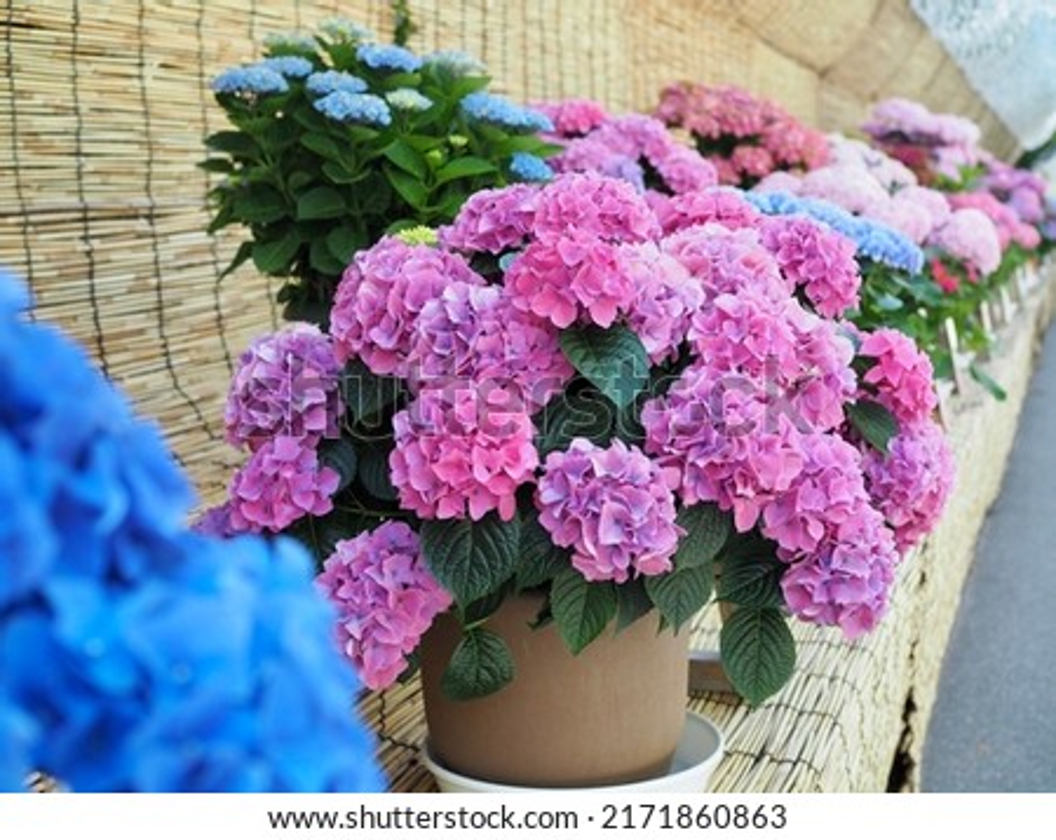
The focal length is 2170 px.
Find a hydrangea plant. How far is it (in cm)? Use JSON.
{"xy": [601, 428], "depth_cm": 146.4}
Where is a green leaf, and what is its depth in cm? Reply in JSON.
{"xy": [472, 554], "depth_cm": 142.6}
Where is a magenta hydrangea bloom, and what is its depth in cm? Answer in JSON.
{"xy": [381, 599], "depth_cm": 145.4}
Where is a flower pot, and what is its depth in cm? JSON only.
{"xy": [562, 705], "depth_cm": 153.0}
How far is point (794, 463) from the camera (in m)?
1.444
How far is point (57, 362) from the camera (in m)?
0.808
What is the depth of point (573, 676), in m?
1.526
